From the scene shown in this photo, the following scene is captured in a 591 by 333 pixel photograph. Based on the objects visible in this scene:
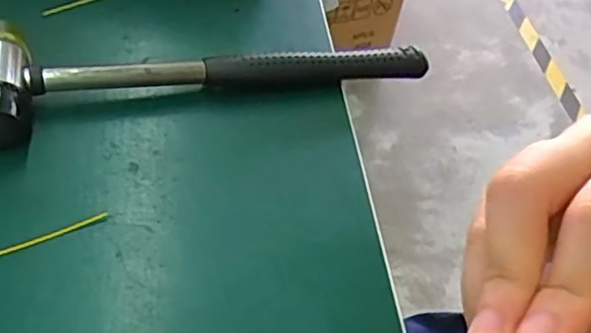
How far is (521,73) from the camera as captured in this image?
1.674 metres

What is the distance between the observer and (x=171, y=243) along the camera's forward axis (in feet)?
0.935

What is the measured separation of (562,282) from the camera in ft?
0.550

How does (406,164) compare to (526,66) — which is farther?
(526,66)

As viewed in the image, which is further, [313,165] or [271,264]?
[313,165]

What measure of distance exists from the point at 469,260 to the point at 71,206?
0.184 meters

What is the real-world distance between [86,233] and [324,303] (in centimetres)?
11.2

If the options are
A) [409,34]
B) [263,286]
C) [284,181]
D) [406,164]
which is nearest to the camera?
[263,286]

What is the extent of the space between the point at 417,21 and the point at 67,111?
57.71 inches

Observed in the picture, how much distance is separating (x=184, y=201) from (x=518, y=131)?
1336 mm

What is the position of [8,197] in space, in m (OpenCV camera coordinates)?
(-0.135, 0.015, 0.286)

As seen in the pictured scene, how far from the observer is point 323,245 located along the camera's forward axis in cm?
29.9

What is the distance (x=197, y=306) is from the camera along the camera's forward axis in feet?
0.877

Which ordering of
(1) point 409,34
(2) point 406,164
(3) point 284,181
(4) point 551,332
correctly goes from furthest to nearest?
(1) point 409,34, (2) point 406,164, (3) point 284,181, (4) point 551,332

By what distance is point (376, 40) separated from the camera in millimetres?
1495

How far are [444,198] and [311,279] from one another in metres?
1.081

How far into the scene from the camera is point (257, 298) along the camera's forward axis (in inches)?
10.83

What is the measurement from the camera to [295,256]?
0.292m

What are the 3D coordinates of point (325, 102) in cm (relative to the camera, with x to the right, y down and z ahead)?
(1.7, -3.7, 36.3)

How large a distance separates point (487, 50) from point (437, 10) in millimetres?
175

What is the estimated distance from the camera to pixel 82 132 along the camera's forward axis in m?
0.326

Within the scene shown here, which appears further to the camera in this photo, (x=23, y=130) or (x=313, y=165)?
(x=313, y=165)

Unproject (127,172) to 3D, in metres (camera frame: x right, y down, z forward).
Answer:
(-0.083, 0.003, 0.308)
